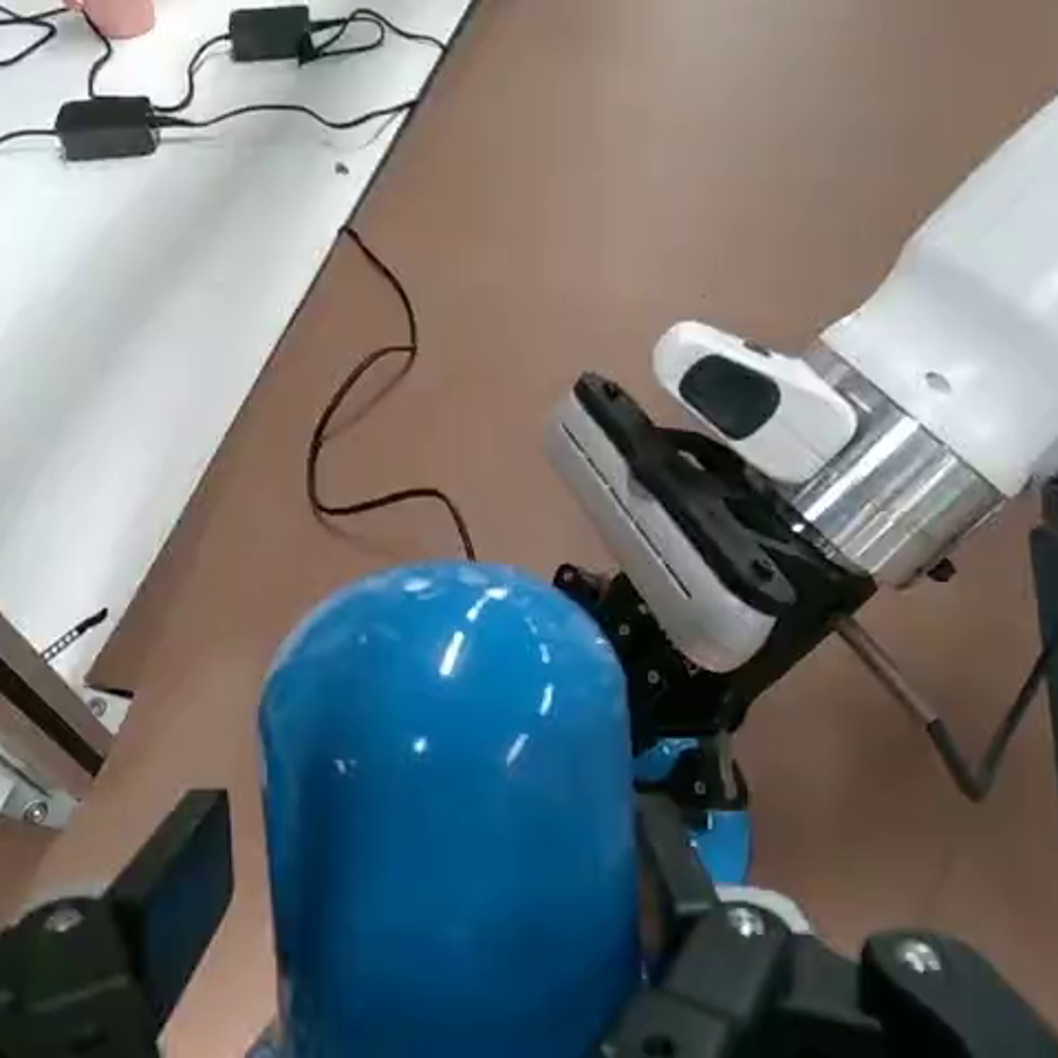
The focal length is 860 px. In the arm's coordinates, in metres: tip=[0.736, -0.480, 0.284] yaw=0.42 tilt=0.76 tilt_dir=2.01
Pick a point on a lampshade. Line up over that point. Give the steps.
Lampshade: pixel (444, 792)
Spot straight below the gripper: (433, 818)
Gap right in the picture ≈ 0.006 m
Gap up in the picture ≈ -0.011 m (measured in the arm's xy plane; from this camera angle, the point appears above the landing spot)
Picture right, in the arm's axes = (cos(yaw), sin(yaw)) = (cos(0.42), sin(0.42)) = (0.913, 0.408)
Picture up, in the arm's axes = (-sin(yaw), cos(yaw)) = (-0.408, 0.913)
Move = gap right · picture right + gap up · picture up = 0.006 · (0.913, 0.408) + (-0.011) · (-0.408, 0.913) = (0.010, -0.008) m
New position = tip + move = (0.736, -0.480) + (0.010, -0.008) = (0.746, -0.488) m
Distance to move = √(0.010² + (-0.008)²) = 0.013 m
Lined up already (within 0.02 m)? 0.013 < 0.02, so yes
